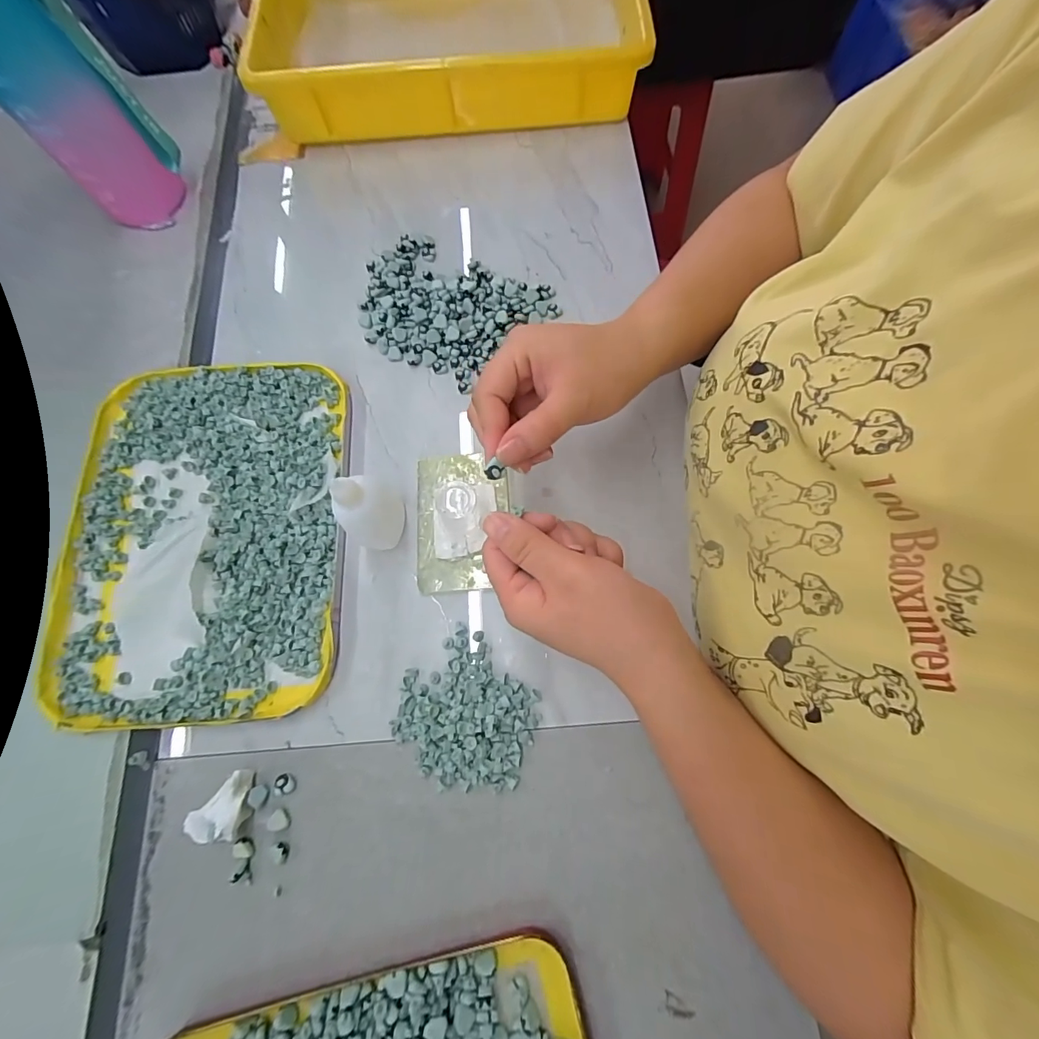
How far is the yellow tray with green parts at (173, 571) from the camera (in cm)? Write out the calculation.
Opposite edges: (192, 367), (192, 726)
Physical size ≈ 27.0 cm
Size in the image = 726 - 367 = 359 px
Focal length ≈ 450 px
Distance from the camera = focal length · physical size / size in the image = 450 · 27.0 / 359 = 33.8 cm
